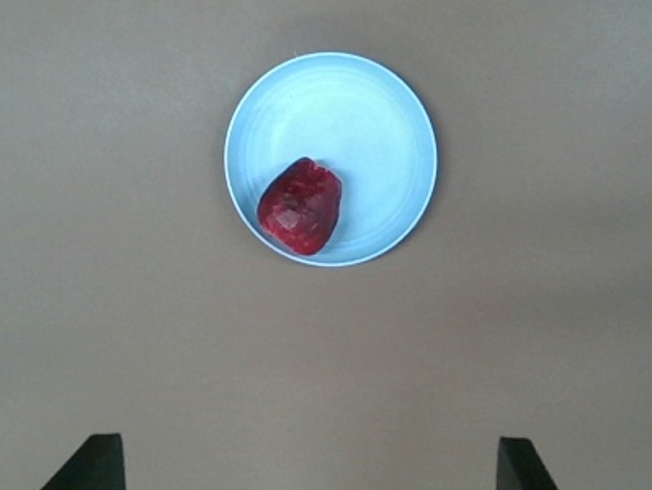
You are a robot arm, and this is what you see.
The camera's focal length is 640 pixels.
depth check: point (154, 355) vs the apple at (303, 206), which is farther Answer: point (154, 355)
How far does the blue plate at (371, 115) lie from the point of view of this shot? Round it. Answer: 60 centimeters
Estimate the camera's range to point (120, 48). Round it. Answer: 61 centimeters
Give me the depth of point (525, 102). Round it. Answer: 59 centimeters
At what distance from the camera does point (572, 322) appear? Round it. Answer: 62 centimeters
